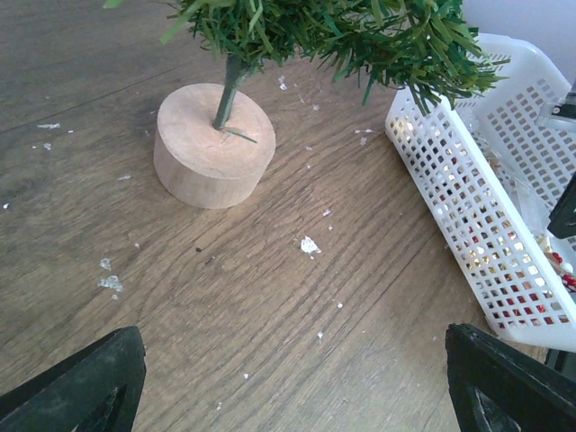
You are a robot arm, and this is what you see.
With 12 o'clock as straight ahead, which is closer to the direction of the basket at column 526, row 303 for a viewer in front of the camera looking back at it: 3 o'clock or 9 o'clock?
9 o'clock

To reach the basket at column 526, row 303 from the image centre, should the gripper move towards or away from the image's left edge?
Away from

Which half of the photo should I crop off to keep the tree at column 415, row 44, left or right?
Left

